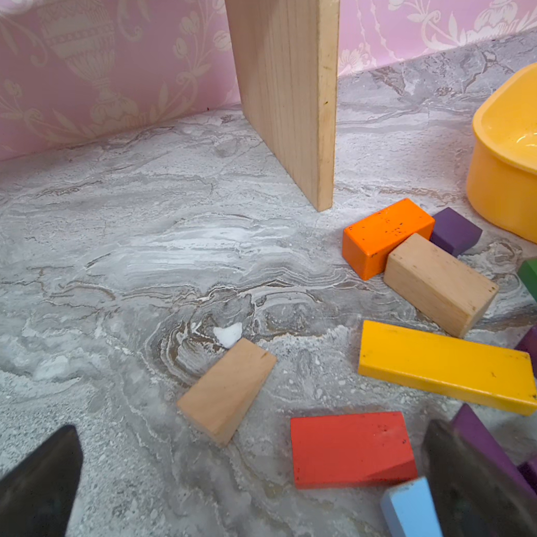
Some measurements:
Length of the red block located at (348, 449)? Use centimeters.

approx. 6.0 centimeters

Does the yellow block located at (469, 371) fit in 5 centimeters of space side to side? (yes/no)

yes

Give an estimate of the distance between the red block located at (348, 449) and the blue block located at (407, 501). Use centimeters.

approx. 3.4 centimeters

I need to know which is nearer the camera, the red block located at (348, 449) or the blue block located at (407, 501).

the blue block

